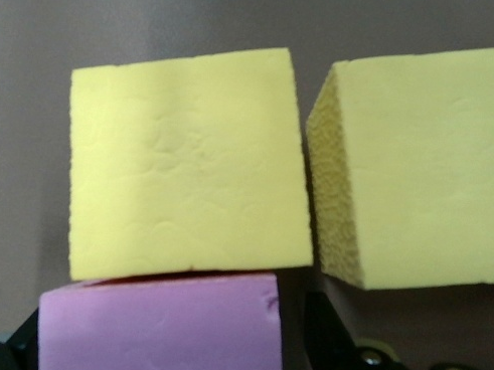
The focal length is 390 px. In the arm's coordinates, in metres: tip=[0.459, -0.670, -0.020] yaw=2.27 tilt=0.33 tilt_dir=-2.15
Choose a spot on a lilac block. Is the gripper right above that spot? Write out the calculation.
Lilac block: pixel (160, 335)
Going straight down, the gripper lands at: (190, 311)
Gap right in the picture: about 0.004 m
Gap up in the picture: about 0.005 m, ignoring height (the point only appears below the landing spot because of the viewpoint)
Picture right, in the arm's axes = (cos(yaw), sin(yaw)) = (cos(2.27), sin(2.27)) = (-0.644, 0.765)
Picture up, in the arm's axes = (-sin(yaw), cos(yaw)) = (-0.765, -0.644)
Move = gap right * picture right + gap up * picture up = 0.004 * (-0.644, 0.765) + 0.005 * (-0.765, -0.644) = (-0.006, 0.000) m
Target = tip + move = (0.459, -0.670) + (-0.006, 0.000) = (0.453, -0.670) m
Length of the move = sqrt((-0.006)^2 + 0.000^2) = 0.006 m
Lined up (within 0.02 m)? 0.006 < 0.02, so yes
